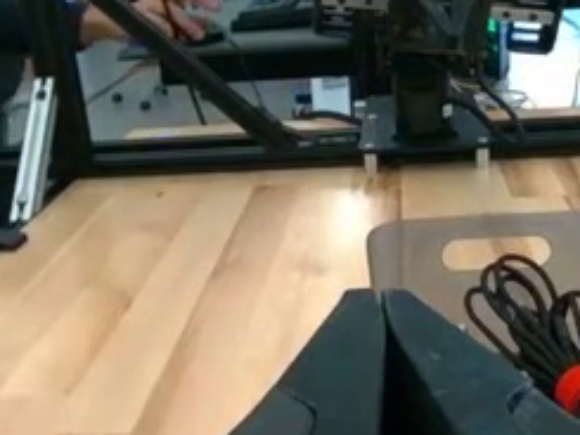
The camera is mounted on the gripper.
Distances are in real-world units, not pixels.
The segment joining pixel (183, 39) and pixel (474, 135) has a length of 550 mm.
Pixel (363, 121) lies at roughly 793 mm from the camera.
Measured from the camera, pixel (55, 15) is 731 mm away.
